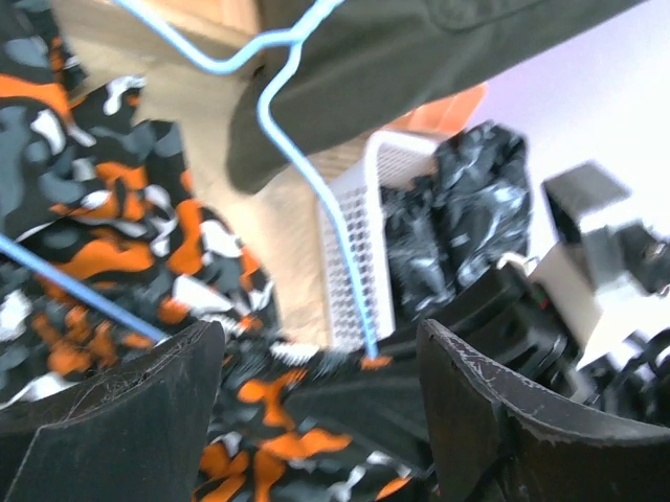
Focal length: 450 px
Q1. So how far away from us is the point at (x=259, y=481) in this picture (m)?
A1. 0.284m

Q2. Straight-line distance, the point at (x=437, y=93) to the point at (x=117, y=325) (m)?
A2. 0.203m

Q3. Measure the point at (x=69, y=124) to the point at (x=85, y=59), straight line. I need it in m.
A3. 0.123m

Q4. So how much further back is the point at (x=85, y=59) than the point at (x=69, y=124), then (m)?
A4. 0.090m

Q5. How far does the camera sit from the point at (x=185, y=473) (m)?
A5. 0.115m

Q6. What's the 3D distance the point at (x=185, y=473) to the point at (x=259, y=481) (m)?
A6. 0.192m

Q7. Where along the depth axis is the point at (x=437, y=93), counting from the camera (m)?
A7. 0.250m

Q8. Please compare the point at (x=117, y=325) and the point at (x=458, y=212) and say which is nearer to the camera.
A8. the point at (x=117, y=325)

